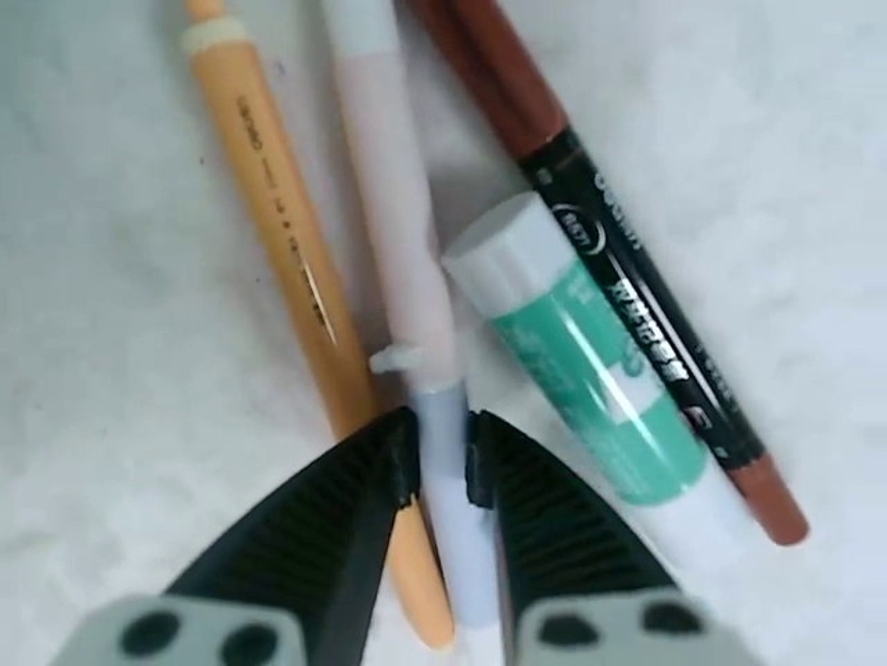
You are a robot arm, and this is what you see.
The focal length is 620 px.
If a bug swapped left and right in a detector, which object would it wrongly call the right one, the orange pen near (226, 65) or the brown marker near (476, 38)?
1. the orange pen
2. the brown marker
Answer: 1
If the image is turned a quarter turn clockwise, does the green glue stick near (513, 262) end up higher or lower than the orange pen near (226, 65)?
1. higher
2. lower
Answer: 2
